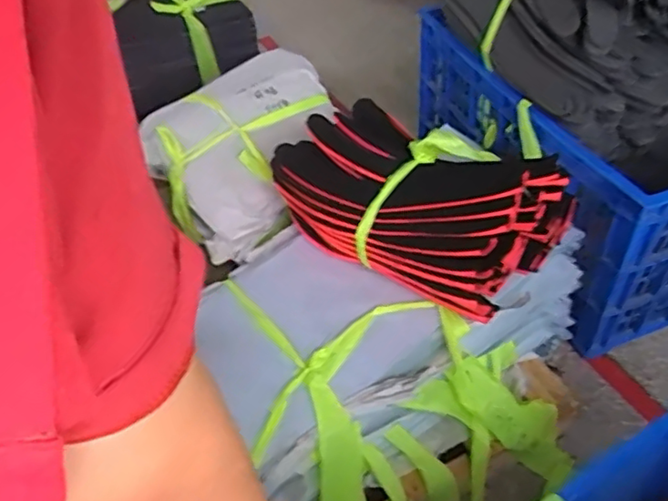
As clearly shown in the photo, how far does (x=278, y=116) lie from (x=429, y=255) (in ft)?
1.675

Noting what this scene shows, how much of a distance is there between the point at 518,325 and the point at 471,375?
0.138 metres

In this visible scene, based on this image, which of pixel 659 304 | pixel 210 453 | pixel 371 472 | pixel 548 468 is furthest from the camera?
pixel 659 304

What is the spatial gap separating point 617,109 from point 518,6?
0.878 ft

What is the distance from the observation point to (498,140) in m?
1.332

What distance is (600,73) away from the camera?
3.441 feet

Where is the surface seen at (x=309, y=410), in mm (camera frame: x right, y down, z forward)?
(-35, 229, 893)

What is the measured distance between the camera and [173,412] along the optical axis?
25.5 cm

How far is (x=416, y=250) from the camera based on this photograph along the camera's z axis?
95.3 cm

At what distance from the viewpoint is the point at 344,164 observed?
106.2 centimetres

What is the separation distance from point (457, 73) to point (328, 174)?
0.500 m

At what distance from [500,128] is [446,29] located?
26.0 cm

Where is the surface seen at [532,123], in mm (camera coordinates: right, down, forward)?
(373, -238, 1151)

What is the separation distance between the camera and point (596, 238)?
1.099 m

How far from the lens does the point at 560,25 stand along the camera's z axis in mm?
1074

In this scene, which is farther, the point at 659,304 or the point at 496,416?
the point at 659,304

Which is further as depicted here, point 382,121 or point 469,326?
point 382,121

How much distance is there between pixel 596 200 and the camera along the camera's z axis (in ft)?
3.460

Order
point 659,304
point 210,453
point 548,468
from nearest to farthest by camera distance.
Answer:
point 210,453
point 548,468
point 659,304

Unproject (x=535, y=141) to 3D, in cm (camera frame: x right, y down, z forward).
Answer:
(37.5, -20.3, 114.2)

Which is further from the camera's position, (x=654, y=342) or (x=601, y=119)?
(x=654, y=342)

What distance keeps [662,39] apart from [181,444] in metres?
1.189

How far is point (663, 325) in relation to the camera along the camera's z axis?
49.95 inches
